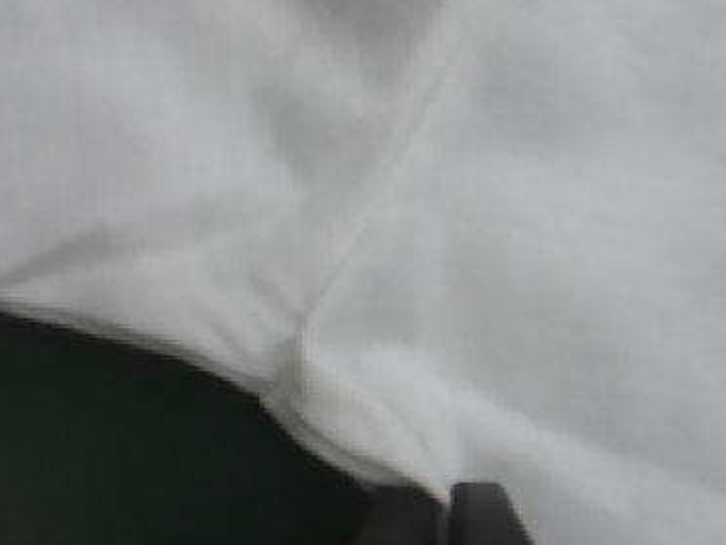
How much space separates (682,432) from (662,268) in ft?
0.06

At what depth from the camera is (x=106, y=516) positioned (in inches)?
4.48

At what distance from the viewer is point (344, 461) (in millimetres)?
113

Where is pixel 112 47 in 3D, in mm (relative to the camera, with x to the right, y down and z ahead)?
(-29, -26, 117)

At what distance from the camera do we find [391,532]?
101 millimetres

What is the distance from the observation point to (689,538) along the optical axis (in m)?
0.11

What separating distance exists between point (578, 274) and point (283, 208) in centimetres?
3.6

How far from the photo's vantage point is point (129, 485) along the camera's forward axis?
0.374 ft

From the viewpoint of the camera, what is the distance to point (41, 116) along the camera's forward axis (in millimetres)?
116

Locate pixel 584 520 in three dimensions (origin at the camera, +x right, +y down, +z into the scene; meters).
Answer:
(0.026, 0.029, 0.111)

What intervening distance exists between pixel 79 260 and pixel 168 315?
0.039 feet

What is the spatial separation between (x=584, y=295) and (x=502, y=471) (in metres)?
0.02

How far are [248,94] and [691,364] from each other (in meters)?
0.06

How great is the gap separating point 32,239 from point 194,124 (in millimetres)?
23

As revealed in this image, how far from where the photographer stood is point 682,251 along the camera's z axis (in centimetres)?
11.3

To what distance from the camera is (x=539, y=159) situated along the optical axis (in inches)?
4.54

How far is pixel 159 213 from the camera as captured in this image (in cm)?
11.4

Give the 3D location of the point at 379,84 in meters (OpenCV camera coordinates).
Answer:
(0.002, -0.022, 0.116)
